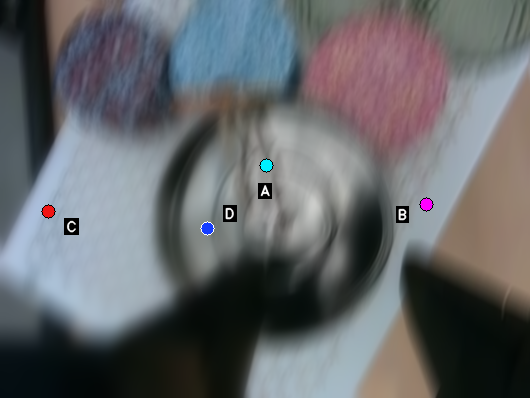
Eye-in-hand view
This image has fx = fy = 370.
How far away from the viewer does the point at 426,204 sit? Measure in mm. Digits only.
181
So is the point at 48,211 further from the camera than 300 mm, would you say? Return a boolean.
False
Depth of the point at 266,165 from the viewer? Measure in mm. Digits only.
118
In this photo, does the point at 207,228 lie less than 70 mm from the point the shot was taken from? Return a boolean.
False
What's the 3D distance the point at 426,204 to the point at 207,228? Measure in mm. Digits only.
118
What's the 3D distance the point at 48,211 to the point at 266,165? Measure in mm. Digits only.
187
